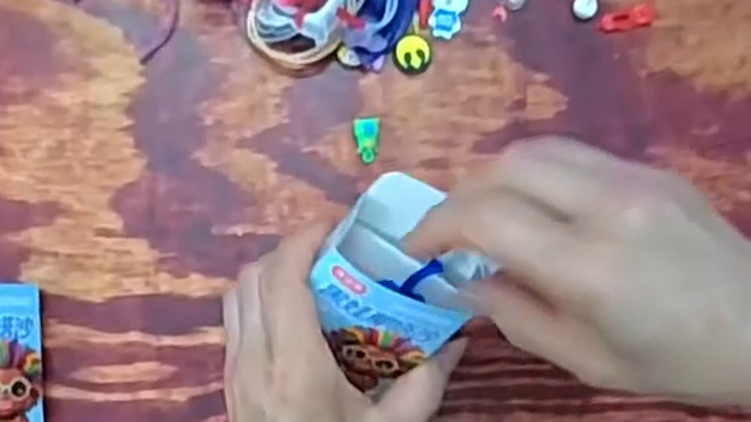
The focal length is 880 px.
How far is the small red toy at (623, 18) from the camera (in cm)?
47.2
